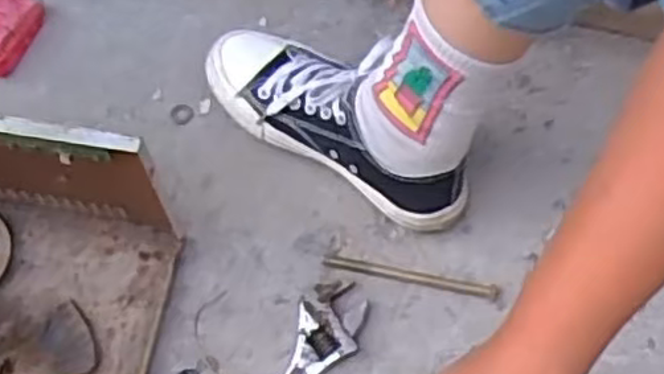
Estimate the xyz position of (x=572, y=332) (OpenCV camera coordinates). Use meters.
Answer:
(0.100, 0.061, 0.357)

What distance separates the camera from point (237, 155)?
75.9cm

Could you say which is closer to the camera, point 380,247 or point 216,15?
point 380,247

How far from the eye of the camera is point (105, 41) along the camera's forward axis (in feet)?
2.64

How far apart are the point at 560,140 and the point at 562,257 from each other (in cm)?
40.7

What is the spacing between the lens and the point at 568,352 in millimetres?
358

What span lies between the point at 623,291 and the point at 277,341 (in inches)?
15.10

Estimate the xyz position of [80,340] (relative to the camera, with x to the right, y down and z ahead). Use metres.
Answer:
(-0.197, 0.120, 0.671)

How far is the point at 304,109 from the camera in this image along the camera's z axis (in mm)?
685

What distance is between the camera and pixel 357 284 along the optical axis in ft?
2.27

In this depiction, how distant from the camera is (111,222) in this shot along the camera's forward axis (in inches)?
28.12

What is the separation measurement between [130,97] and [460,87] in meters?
0.33

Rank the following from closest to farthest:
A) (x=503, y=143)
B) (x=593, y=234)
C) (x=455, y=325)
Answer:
(x=593, y=234)
(x=455, y=325)
(x=503, y=143)

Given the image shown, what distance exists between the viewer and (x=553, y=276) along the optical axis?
363 mm

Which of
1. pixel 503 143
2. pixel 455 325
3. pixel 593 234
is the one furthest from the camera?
pixel 503 143

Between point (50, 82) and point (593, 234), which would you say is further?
point (50, 82)

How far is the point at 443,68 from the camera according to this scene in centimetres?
58.4

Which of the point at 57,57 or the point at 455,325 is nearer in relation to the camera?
the point at 455,325

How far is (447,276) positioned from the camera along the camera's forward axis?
700mm

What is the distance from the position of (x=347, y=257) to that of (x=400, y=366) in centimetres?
10.1

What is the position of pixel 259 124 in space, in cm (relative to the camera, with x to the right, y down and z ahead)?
(-6.0, -5.2, 71.3)

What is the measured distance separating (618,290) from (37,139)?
15.77 inches
